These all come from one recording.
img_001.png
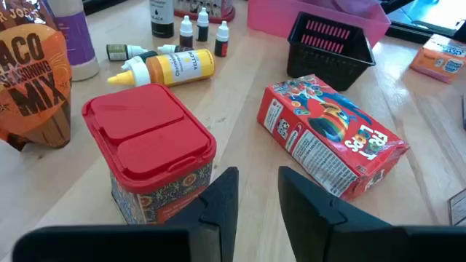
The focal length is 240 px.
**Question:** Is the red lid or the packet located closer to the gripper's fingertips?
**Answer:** red lid

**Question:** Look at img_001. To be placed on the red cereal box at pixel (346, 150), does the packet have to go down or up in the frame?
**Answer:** down

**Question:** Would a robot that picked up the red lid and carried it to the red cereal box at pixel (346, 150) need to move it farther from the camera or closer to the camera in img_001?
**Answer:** farther

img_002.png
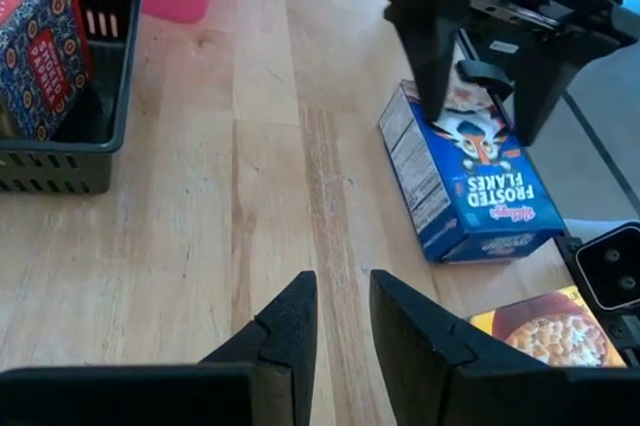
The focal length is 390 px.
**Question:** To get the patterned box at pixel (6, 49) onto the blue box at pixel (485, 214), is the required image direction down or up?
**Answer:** down

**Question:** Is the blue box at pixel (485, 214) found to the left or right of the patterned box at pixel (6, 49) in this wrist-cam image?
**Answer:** right

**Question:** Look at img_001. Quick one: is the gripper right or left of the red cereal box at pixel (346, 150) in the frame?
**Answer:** left

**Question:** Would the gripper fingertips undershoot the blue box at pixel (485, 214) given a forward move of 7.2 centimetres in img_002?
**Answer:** Yes

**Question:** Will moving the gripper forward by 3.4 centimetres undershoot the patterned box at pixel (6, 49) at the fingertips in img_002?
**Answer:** Yes

